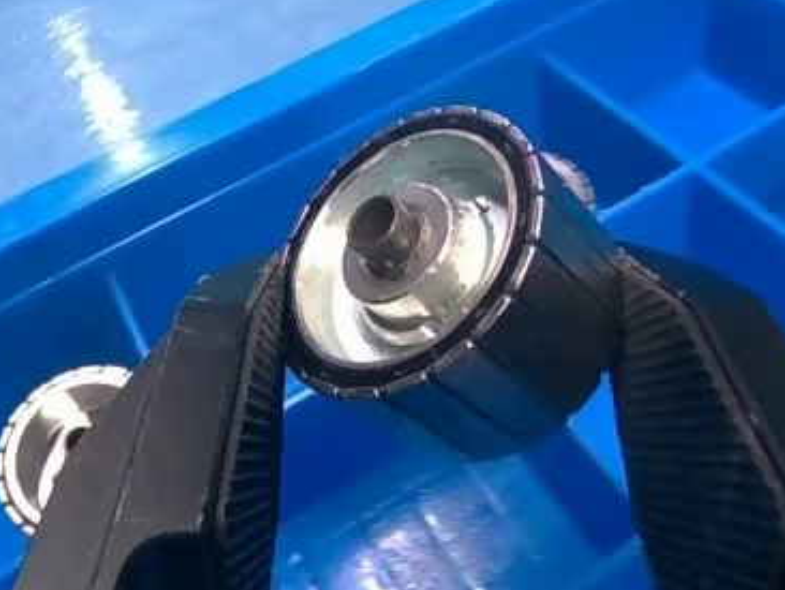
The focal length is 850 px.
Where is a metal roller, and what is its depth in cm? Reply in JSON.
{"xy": [453, 290], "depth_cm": 8.6}
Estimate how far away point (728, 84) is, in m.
0.216
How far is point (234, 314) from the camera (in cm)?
8.3
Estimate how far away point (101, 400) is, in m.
0.160
